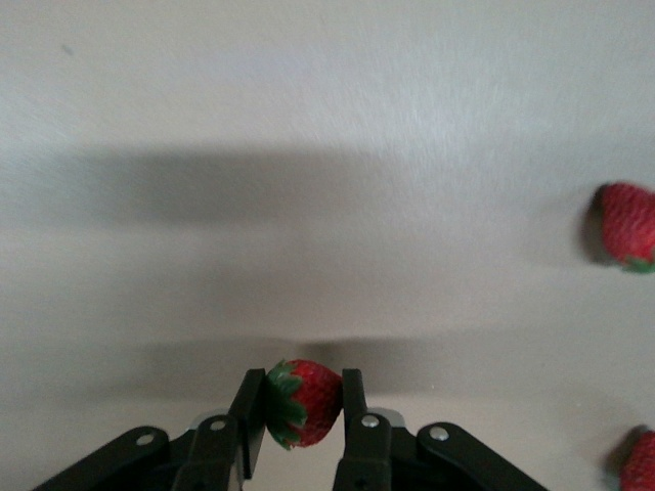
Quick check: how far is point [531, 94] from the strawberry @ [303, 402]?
Around 0.145m.
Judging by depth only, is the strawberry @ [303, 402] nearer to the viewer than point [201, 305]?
Yes.
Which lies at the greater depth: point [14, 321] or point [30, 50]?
Point [14, 321].
